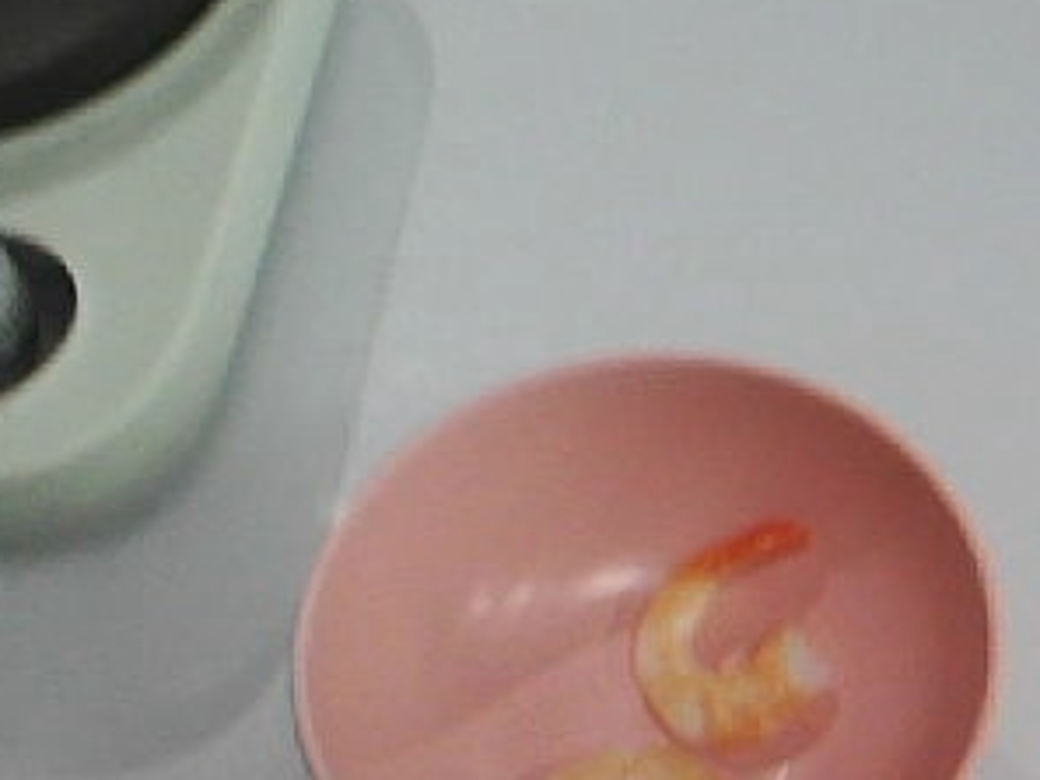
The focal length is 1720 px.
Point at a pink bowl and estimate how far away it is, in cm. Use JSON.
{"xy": [463, 575], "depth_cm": 36.8}
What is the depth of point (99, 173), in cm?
39.1
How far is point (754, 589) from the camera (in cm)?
38.2
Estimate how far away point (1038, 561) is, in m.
0.403
